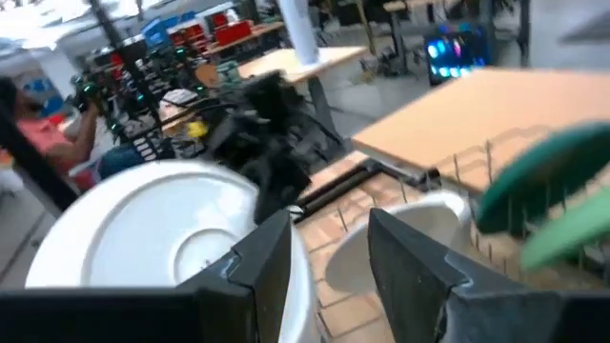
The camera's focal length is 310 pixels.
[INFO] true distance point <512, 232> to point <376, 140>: 63 centimeters.
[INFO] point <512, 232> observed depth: 54 centimeters.
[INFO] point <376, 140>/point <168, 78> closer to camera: Point <376, 140>.
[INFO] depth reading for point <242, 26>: 426 centimeters.
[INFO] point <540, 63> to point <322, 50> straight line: 207 centimeters.
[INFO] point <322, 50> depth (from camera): 248 centimeters.
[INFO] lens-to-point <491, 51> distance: 266 centimeters.
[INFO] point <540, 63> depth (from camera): 283 centimeters.
